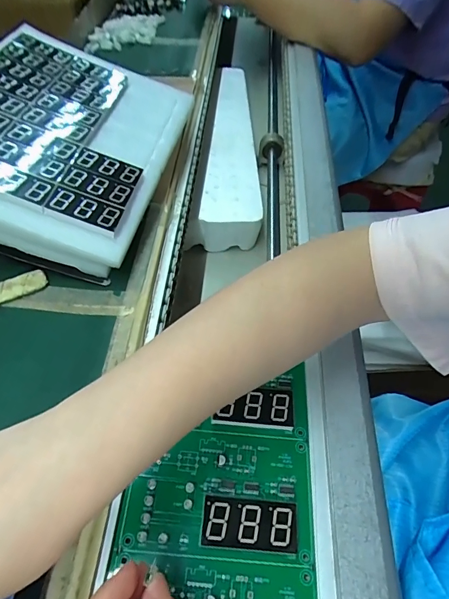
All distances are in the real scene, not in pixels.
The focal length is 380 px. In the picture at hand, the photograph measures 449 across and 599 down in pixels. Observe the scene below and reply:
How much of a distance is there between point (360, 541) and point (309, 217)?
11.50 inches

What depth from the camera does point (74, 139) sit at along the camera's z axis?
0.361 metres

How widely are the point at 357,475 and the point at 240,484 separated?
0.080 m

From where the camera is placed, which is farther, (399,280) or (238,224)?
(238,224)

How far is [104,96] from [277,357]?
0.353 metres

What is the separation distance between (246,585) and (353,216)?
2.347 ft

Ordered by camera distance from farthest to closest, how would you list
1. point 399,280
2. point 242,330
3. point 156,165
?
point 156,165
point 399,280
point 242,330

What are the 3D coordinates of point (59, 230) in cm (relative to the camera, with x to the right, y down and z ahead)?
(-13.8, -5.7, 31.7)

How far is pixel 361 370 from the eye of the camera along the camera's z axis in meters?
0.300

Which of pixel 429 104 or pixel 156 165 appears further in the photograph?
pixel 429 104

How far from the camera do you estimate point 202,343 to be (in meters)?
0.193

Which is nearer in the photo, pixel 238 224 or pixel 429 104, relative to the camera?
pixel 238 224

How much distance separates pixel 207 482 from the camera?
26.1 cm

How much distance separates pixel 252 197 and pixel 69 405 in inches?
15.28

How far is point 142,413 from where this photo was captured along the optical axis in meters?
0.172

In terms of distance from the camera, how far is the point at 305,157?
18.52 inches

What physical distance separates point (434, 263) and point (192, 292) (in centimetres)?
31.6

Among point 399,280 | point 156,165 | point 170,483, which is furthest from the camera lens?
point 156,165

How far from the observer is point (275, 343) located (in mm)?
214

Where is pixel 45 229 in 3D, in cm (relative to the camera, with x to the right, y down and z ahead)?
(-14.8, -5.8, 31.4)

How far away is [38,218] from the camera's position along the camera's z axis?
31.5 cm

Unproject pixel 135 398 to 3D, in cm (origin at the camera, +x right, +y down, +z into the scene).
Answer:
(-4.1, 4.5, 17.4)

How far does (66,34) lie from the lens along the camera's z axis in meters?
0.585
